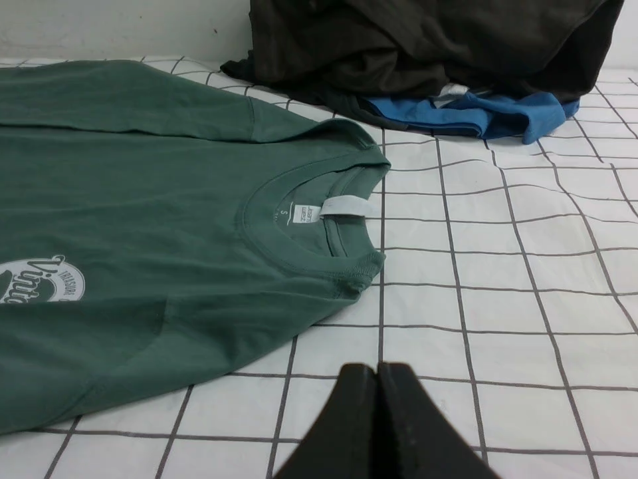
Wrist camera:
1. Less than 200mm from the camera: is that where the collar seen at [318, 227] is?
No.
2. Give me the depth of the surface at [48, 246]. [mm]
About 415mm.
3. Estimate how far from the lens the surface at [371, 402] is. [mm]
About 96mm.
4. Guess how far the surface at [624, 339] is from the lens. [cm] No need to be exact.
About 33cm.
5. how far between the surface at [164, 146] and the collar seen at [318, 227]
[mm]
About 189mm.
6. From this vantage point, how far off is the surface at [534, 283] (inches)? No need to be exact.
About 15in.
